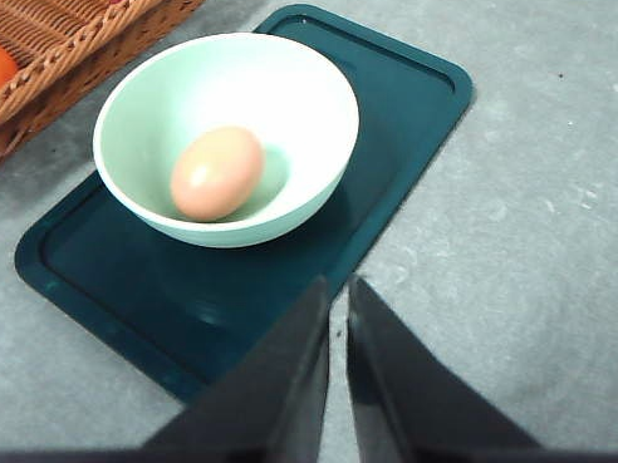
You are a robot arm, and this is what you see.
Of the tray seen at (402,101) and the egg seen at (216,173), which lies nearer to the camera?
the egg
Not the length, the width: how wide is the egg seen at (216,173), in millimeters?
Somewhere near 58 mm.
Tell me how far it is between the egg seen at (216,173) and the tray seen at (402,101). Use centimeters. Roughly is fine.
It comes to 14 cm.
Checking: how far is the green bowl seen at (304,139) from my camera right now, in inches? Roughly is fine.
It's about 13 in away.
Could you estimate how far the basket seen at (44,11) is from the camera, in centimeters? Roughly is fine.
43 cm.
